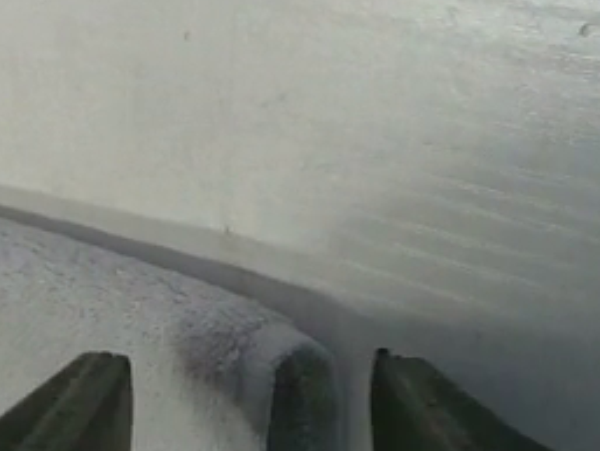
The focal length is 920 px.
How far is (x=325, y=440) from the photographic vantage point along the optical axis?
16.9 cm

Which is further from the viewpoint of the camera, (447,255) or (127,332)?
(127,332)

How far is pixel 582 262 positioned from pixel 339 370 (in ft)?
0.162

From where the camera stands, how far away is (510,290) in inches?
5.68

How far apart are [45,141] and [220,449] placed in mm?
78

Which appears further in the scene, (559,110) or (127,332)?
(127,332)

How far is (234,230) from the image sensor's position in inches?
6.79

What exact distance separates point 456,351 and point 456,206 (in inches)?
0.95

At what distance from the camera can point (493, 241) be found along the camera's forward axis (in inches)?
5.67

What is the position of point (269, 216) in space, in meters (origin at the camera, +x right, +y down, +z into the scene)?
(-0.006, -0.002, 0.167)

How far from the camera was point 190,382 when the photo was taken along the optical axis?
167mm

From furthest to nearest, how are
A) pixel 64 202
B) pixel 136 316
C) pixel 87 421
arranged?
pixel 64 202, pixel 136 316, pixel 87 421

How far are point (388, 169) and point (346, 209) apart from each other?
1.1 centimetres

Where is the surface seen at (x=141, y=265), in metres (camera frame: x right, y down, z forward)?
(-0.032, 0.008, 0.186)

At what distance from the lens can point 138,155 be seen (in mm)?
182

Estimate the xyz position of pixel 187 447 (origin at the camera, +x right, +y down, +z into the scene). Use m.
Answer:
(-0.021, 0.042, 0.174)

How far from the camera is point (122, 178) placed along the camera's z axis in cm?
18.6

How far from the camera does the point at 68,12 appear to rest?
7.25 inches

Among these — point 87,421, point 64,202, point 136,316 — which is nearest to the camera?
point 87,421

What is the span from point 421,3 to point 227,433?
81 millimetres

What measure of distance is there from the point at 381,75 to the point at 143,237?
64 millimetres

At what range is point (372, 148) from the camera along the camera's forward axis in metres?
0.152
